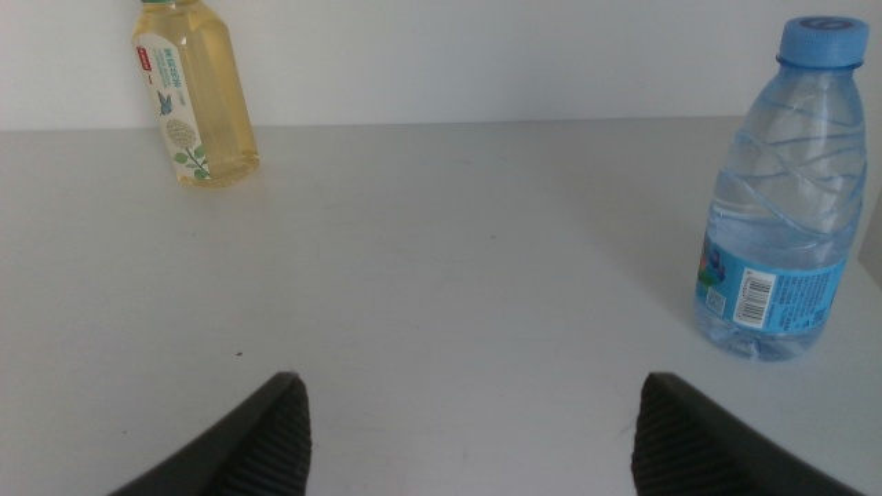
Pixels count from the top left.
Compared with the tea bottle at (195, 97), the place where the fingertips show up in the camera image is lower.
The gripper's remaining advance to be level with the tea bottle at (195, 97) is 40.0 centimeters.
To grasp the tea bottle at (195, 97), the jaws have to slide left.
